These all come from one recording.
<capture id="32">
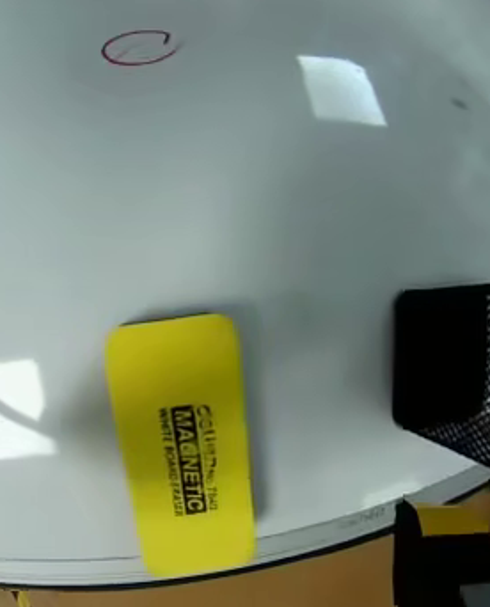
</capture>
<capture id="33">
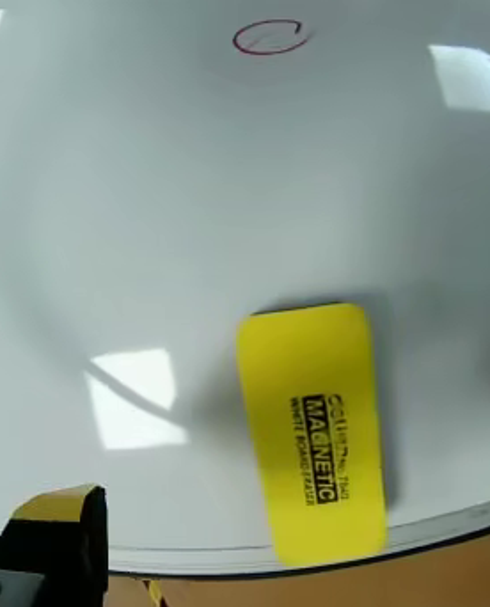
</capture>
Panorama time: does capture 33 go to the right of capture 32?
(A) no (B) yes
A
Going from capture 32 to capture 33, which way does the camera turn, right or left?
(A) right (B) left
B
